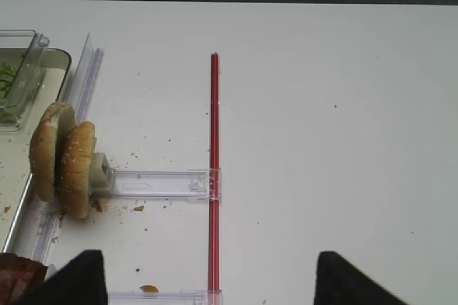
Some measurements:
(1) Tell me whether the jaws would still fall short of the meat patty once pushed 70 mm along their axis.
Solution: Yep
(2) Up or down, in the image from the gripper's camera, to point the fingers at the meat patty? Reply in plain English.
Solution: Shift down, then it points at the meat patty.
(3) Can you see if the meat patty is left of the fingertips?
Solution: Yep
